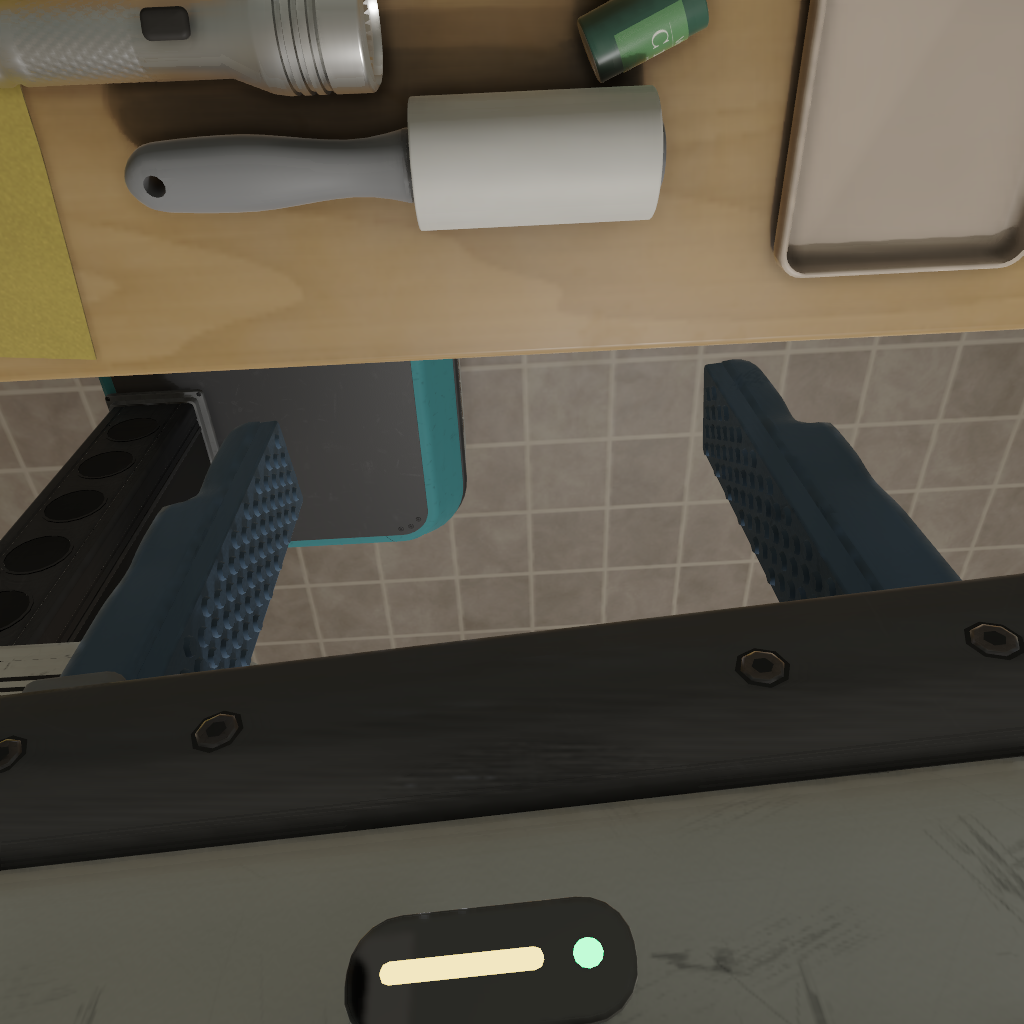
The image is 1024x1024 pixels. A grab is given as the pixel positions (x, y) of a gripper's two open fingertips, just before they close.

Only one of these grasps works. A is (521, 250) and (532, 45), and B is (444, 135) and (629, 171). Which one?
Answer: A

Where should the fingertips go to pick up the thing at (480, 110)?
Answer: [[531, 56], [532, 242]]

